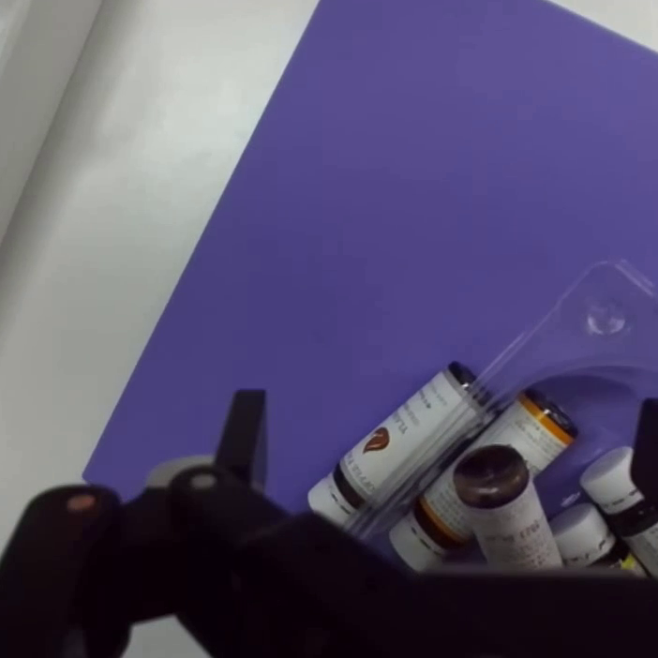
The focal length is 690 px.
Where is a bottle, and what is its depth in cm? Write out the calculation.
Pixel: (491, 476)
Opposite edges: (471, 525), (538, 500)
Span in the image = sqrt((538 - 471)^2 + (525 - 500)^2) = 72 px
True span: about 2.3 cm
Depth = focal length * true span / span in the image = 690 * 2.3 / 72 = 22.0 cm
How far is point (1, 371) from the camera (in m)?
0.314
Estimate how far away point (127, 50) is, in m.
0.288
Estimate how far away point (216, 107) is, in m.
0.281
